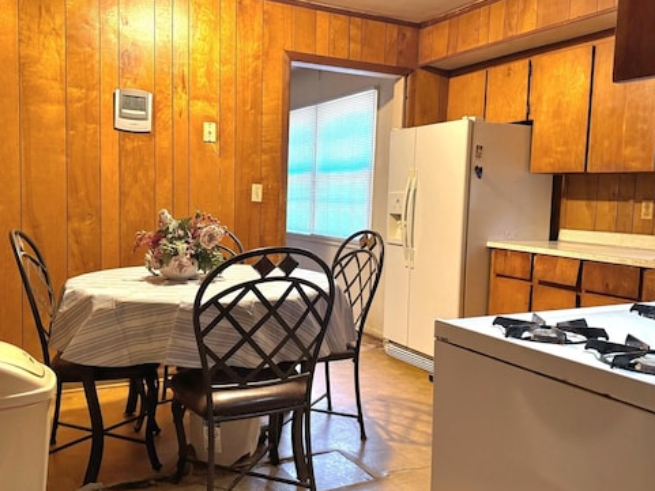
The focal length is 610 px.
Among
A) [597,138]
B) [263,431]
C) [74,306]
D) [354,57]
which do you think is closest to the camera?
[74,306]

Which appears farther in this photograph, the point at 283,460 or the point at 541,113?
the point at 541,113

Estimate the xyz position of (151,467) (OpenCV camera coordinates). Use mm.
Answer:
(-716, 905, 2486)

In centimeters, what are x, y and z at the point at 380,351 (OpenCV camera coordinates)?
(39, 78, 449)

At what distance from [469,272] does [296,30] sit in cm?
194

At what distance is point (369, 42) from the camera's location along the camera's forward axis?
428 cm

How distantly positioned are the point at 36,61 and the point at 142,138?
2.24ft

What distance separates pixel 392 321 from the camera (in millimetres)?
4318

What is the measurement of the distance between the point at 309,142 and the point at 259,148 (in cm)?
212

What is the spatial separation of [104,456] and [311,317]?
113cm

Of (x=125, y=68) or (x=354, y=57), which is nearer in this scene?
(x=125, y=68)

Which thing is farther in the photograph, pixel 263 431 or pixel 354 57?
pixel 354 57

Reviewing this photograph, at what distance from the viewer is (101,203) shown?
3.56 m

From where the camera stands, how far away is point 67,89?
11.3 ft

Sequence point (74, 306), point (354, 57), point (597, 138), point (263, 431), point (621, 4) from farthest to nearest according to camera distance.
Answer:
point (354, 57)
point (597, 138)
point (263, 431)
point (74, 306)
point (621, 4)

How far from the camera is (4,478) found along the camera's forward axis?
177 centimetres

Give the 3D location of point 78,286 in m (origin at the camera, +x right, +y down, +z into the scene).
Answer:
(-0.97, 0.16, 2.39)

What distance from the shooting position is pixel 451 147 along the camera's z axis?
3.71 metres

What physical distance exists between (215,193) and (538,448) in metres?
3.06

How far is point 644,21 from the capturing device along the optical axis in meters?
0.96

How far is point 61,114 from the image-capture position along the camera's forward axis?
11.3ft

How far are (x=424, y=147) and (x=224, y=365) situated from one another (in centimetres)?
241

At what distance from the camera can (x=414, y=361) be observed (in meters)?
4.10
